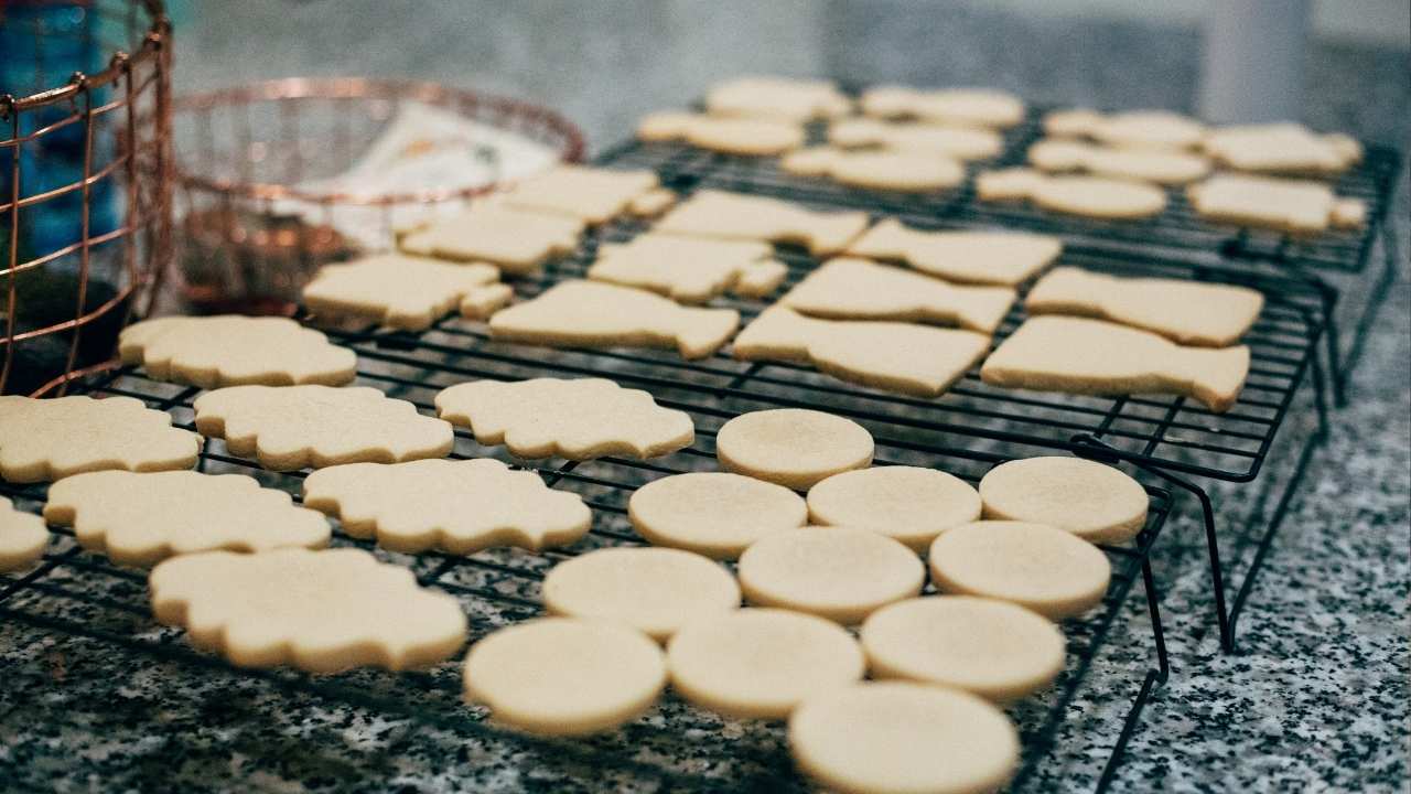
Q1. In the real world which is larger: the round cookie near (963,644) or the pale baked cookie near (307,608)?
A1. the pale baked cookie

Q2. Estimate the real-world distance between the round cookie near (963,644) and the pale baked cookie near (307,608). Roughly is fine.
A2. about 20cm

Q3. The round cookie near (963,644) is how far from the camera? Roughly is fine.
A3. about 69cm

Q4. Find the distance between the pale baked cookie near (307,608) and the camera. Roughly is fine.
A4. about 70cm

